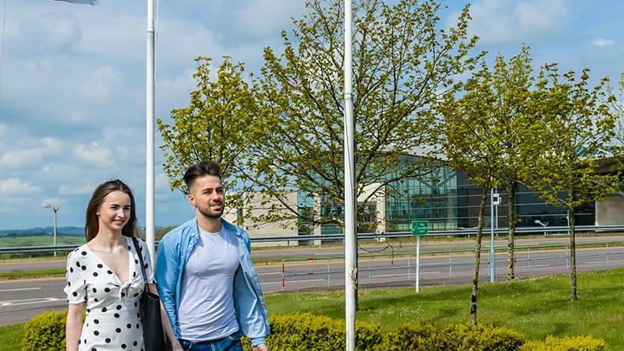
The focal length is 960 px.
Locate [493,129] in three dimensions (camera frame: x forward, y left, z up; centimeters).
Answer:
(1524, -291, 74)

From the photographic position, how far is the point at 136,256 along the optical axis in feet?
17.6

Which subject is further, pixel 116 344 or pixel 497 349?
pixel 497 349

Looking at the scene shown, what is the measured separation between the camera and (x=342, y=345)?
34.6 feet

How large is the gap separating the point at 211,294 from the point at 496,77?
1228cm

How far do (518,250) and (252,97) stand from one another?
31648 millimetres

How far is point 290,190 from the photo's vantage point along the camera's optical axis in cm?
1699

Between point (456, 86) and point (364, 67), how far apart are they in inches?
68.0

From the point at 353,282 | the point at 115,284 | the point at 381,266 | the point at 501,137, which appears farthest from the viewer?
the point at 381,266

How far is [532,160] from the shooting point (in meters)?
16.0

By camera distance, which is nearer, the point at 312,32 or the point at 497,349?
the point at 497,349

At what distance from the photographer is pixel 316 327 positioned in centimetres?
1079

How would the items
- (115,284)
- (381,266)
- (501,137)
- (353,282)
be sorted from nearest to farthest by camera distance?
(115,284) → (353,282) → (501,137) → (381,266)

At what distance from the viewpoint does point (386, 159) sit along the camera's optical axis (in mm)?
16720

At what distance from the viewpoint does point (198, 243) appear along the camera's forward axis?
18.3ft

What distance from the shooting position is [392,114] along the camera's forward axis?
52.2 ft

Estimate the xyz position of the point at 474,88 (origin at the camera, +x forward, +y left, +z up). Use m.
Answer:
(15.81, -2.71, 1.45)

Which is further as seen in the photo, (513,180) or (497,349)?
(513,180)

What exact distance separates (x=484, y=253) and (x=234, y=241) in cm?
3975

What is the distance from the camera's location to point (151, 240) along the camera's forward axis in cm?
761

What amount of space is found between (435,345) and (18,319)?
614 inches

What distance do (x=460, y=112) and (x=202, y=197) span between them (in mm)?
10267

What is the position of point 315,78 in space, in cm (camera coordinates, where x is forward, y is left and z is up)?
(1588, -7, 160)
